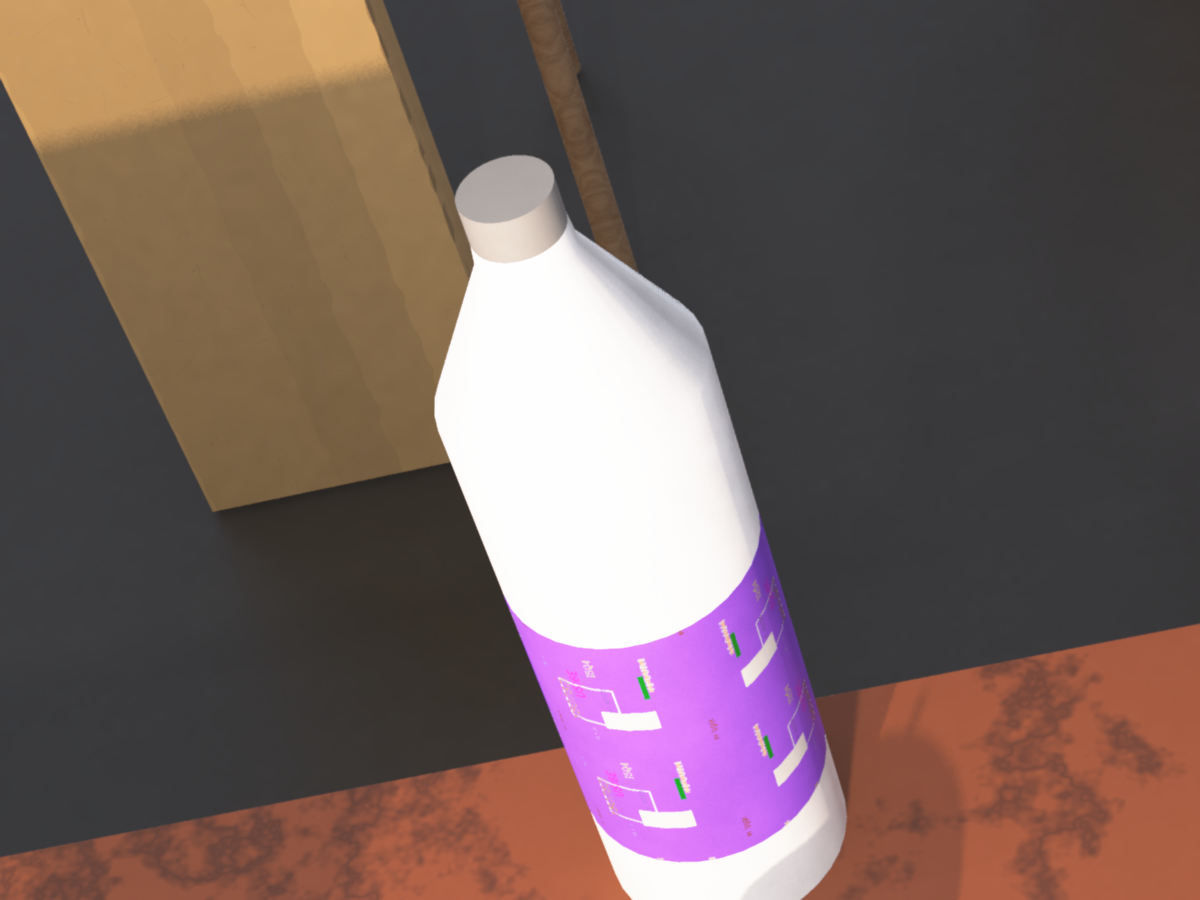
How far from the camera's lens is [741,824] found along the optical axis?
3.258 ft

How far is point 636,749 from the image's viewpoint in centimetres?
96.2

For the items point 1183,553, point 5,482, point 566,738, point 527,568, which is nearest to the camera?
point 527,568

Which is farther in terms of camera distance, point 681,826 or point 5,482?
point 5,482

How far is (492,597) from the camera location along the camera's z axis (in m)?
2.415

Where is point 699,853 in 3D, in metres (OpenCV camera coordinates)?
(0.034, 0.139, 1.000)

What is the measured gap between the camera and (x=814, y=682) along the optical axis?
2.265 metres

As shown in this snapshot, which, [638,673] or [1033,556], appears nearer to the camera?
[638,673]

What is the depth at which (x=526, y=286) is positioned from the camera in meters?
0.855

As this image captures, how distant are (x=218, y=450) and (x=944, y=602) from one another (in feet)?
2.142

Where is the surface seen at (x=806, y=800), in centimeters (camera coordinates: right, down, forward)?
(7.2, 12.2, 100.9)

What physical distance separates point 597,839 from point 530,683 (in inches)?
49.84

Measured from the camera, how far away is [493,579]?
242.9cm

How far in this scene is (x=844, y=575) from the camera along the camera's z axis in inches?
91.98

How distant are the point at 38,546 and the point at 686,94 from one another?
76.3 centimetres

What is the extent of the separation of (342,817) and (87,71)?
48.61 inches

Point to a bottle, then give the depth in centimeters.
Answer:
(633, 556), 89.7 centimeters

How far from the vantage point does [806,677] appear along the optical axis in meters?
1.003
